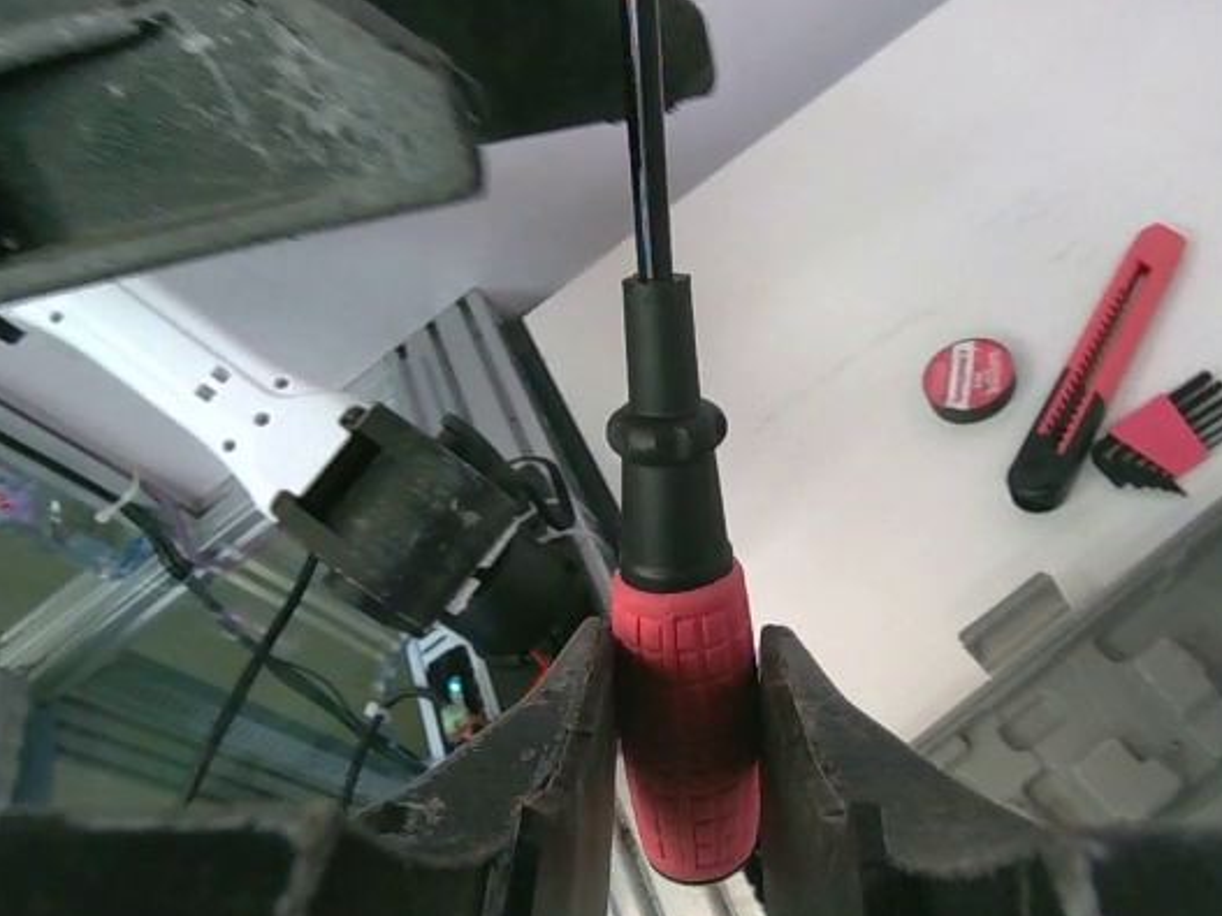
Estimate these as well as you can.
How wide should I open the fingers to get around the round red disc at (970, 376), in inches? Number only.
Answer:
1.7
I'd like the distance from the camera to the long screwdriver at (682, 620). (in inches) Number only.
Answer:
4.9
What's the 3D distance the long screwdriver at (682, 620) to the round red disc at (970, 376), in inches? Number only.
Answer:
13.4
